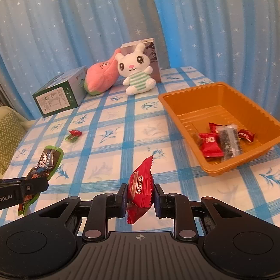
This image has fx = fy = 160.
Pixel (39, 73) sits 98.5 centimetres from the camera.
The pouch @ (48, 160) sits 20.1 centimetres from the camera.
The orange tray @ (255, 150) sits 21.6 centimetres from the camera.
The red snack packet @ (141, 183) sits 12.4 centimetres from the camera.
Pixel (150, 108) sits 49.4 centimetres from the camera.
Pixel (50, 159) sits 20.2 centimetres from the camera.
